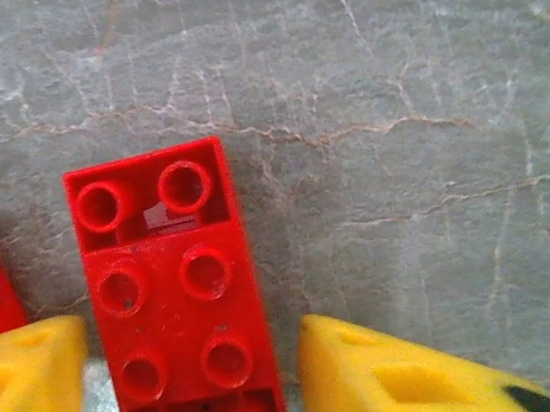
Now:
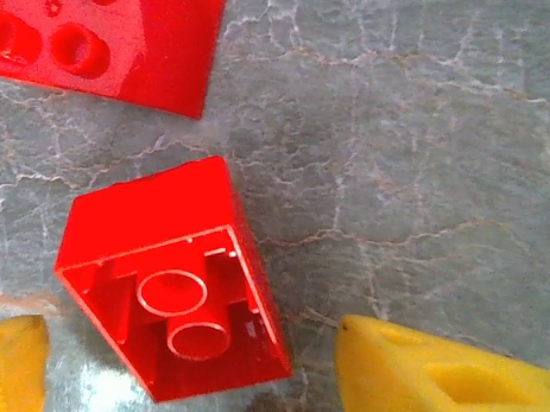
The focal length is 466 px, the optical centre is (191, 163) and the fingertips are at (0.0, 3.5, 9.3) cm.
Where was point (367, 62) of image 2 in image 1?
[93, 124]
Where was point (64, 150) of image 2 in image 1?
out of view
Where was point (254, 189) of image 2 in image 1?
[22, 263]
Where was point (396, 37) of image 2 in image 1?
[113, 96]
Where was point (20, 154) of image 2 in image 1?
out of view
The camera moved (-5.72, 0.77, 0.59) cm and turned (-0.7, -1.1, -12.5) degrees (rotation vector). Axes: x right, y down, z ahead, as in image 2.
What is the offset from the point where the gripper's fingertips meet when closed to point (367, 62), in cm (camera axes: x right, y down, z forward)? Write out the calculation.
Same point in image 1: (93, 124)
Lens distortion: small
Without the rotation = (93, 124) rotated by (0.7, 1.1, 12.5) degrees = (113, 99)
Disparity in x = 113 - 367 = -254 px
Pixels from centre = 113 - 191 = -78 px
Depth = (focal length * move right - pixels from centre * move ahead) / disparity = (466 * (-5.72) - (-78) * 0.59) / (-254) = (-2665.52 - (-46.02)) / (-254) = -2619.5 / (-254) = 10.3 cm
Right of the camera = (x - centre x) * depth / focal length = (367 - 191) * 10.3 / 466 = 3.9 cm
Down from the camera = (y - centre y) * depth / focal length = (62 - 163) * 10.3 / 466 = -2.2 cm
Offset = (right, down, depth) - fingertips = (3.9, -2.2, 10.3) - (0.0, 3.5, 9.3) = (3.9, -5.7, 1.0) cm
Between the fingers? no
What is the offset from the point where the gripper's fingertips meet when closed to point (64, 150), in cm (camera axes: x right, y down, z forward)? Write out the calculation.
Same point in image 1: out of view, so can't triangulate
Depth ~ 11.5 cm
Right of the camera = (x - centre x) * depth / focal length = (64 - 191) * 11.5 / 466 = -3.1 cm
Down from the camera = (y - centre y) * depth / focal length = (150 - 163) * 11.5 / 466 = -0.3 cm
Offset = (right, down, depth) - fingertips = (-3.1, -0.3, 11.5) - (0.0, 3.5, 9.3) = (-3.1, -3.8, 2.2) cm
Between the fingers? no
